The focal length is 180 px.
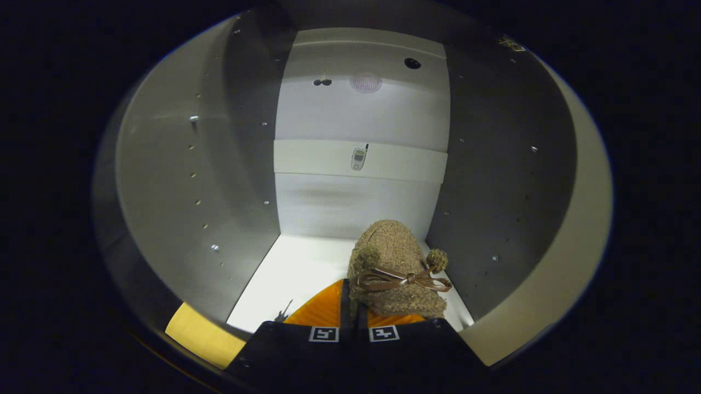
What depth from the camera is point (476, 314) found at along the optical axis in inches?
6.21

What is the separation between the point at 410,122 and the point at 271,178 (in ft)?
0.95

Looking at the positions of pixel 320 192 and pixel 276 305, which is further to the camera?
pixel 320 192

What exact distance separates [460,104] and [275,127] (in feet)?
1.16

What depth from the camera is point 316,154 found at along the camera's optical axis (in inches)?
12.27

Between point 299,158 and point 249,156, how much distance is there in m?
0.10

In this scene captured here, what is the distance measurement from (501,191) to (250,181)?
351 mm

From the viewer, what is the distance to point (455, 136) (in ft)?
0.91

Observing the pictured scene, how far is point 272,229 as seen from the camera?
335mm

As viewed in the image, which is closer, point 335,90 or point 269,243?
point 335,90

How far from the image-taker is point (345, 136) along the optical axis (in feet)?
0.99

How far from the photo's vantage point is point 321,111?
0.929ft

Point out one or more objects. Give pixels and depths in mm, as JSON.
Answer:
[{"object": "white cabinet floor", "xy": [296, 273], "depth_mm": 262}, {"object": "ribbon bow", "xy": [404, 280], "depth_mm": 105}, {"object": "mobile phone", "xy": [358, 158], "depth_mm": 317}, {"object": "horizontal rail", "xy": [328, 158], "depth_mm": 316}]

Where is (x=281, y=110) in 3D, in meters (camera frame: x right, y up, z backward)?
(-0.141, 0.206, -0.277)

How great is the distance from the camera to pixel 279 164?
317 millimetres

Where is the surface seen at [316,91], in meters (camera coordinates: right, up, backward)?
(-0.072, 0.242, -0.267)

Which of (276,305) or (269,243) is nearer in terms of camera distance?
(276,305)

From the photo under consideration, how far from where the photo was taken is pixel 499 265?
15.5 cm
